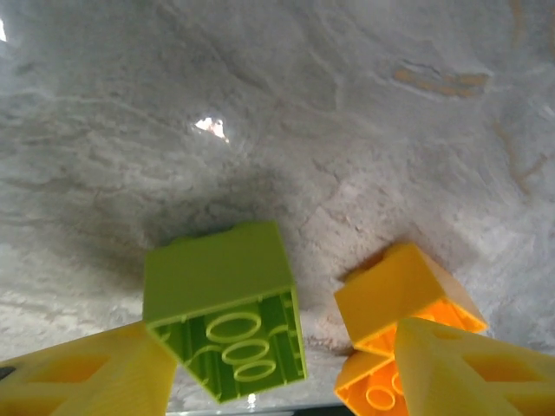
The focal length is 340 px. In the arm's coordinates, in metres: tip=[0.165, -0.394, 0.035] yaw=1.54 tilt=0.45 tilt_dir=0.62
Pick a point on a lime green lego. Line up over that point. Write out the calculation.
Lime green lego: pixel (220, 307)
Going straight down, the gripper lands at: (286, 336)
Offset right in the picture ≈ -0.015 m
Offset up in the picture ≈ 0.028 m
Picture right, in the arm's axes = (cos(yaw), sin(yaw)) = (cos(1.54), sin(1.54)) = (0.031, 1.000)
Picture up, in the arm's axes = (-sin(yaw), cos(yaw)) = (-1.000, 0.031)
Move = offset right * picture right + offset up * picture up = -0.015 * (0.031, 1.000) + 0.028 * (-1.000, 0.031) = (-0.028, -0.014) m
New position = tip + move = (0.165, -0.394) + (-0.028, -0.014) = (0.137, -0.408) m
Length of the move = sqrt((-0.028)^2 + (-0.014)^2) = 0.031 m
Lined up to begin with (within 0.02 m)? 0.031 >= 0.02, so no
